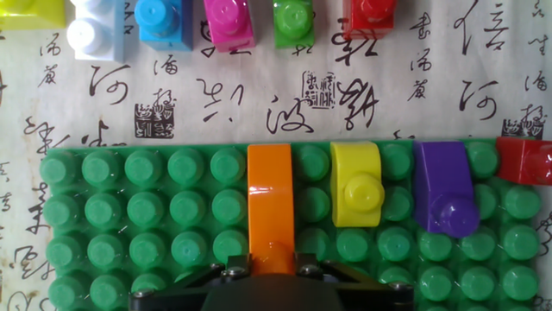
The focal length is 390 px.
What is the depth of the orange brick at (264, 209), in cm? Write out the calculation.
True size ≈ 2.6 cm
Opposite edges: (248, 210), (293, 209)
Size in pixels = √((293 - 248)² + (210 - 209)²) = 45 px
Depth = focal length × true size / size in pixels = 390 × 2.6 / 45 = 22.5 cm
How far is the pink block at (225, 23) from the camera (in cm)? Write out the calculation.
True size ≈ 3.0 cm
Opposite edges: (209, 27), (250, 19)
Size in pixels = √((250 - 209)² + (27 - 19)²) = 42 px
Depth = focal length × true size / size in pixels = 390 × 3.0 / 42 = 27.9 cm
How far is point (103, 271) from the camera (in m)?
0.303
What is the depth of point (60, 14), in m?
0.314
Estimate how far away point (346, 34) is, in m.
0.315
